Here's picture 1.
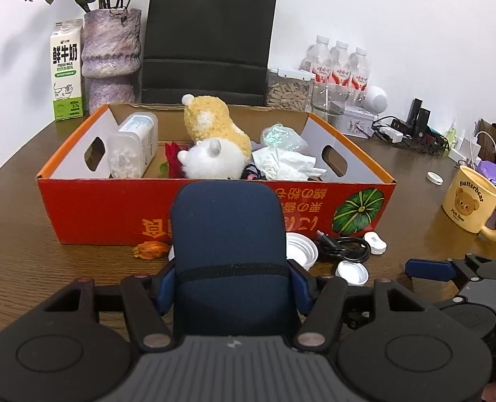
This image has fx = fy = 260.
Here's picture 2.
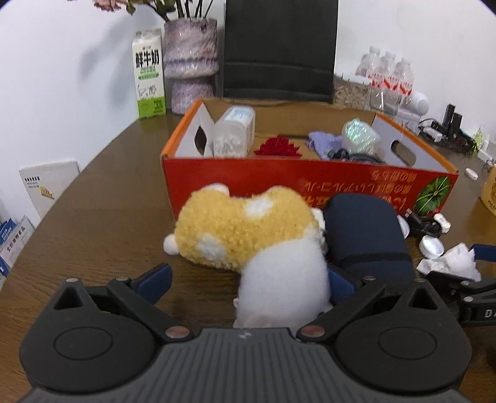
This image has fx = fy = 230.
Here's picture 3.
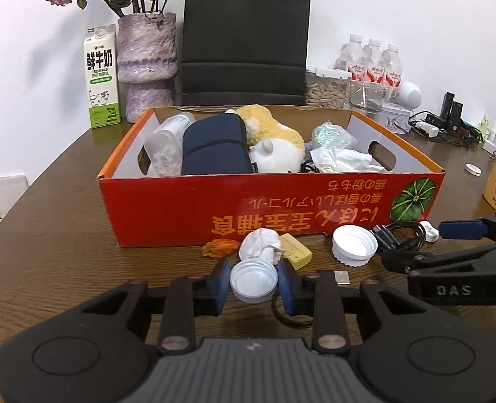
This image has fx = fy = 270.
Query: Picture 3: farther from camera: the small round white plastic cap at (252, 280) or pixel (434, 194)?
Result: Pixel (434, 194)
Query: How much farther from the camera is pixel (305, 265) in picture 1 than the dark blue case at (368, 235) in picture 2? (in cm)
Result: 6.0 cm
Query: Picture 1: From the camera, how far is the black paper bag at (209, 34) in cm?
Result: 43.9 cm
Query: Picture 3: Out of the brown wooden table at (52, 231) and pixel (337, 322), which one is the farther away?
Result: The brown wooden table at (52, 231)
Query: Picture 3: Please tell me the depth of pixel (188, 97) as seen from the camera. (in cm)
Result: 50.9 cm
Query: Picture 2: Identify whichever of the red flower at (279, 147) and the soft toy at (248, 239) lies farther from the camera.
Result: The red flower
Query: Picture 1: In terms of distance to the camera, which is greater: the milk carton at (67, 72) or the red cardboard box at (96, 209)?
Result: The milk carton
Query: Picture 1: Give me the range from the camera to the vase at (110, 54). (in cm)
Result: 40.4 cm
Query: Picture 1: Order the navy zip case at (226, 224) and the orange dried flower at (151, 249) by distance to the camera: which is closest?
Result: The navy zip case
